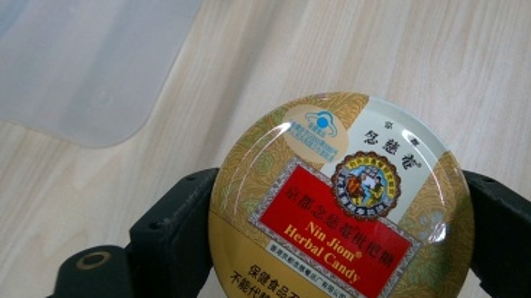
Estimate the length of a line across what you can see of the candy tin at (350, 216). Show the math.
Actual size ≈ 6.8 cm
Edges: (210, 216), (472, 216)
Apparent size = 472 - 210 = 262 px
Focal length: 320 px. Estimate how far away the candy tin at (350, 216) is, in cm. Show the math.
Distance from the camera = focal length × actual size / apparent size = 320 × 6.8 / 262 = 8.3 cm
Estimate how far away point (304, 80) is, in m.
0.185
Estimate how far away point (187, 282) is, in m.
0.073
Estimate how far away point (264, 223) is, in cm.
8.0
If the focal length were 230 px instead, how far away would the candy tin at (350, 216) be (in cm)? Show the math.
Distance from the camera = focal length × actual size / apparent size = 230 × 6.8 / 262 = 6.0 cm
